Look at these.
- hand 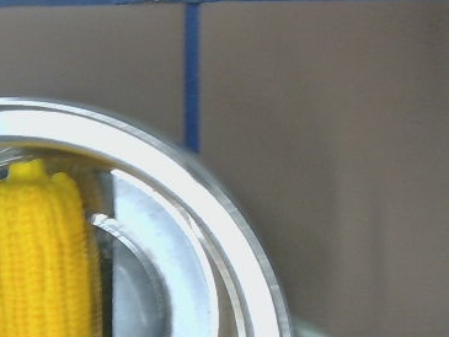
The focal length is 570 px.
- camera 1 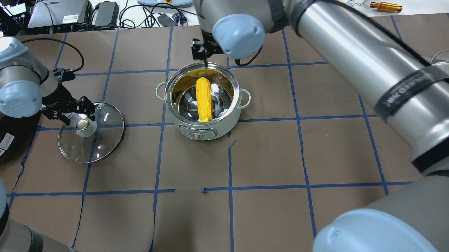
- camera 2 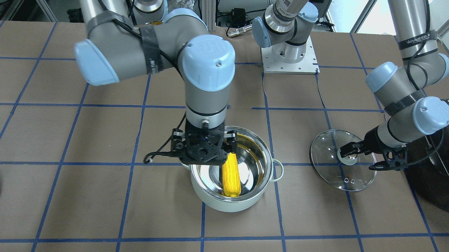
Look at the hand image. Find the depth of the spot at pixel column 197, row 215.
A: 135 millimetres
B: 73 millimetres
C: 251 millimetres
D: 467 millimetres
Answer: C
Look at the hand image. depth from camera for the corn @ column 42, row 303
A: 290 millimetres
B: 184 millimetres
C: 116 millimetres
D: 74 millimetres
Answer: A
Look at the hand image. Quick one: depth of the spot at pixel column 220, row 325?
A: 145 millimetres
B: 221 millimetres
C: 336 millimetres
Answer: C
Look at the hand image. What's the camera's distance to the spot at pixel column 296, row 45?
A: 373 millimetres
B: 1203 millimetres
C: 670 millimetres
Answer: A
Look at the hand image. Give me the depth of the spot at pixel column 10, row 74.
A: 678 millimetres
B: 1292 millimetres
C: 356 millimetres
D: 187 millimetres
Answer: C
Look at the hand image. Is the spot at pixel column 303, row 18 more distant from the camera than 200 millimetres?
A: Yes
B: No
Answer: A
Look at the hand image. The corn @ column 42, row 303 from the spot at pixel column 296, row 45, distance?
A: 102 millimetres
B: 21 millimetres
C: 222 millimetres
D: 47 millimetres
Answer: C
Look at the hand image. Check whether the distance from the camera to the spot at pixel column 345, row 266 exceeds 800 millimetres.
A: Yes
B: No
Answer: B
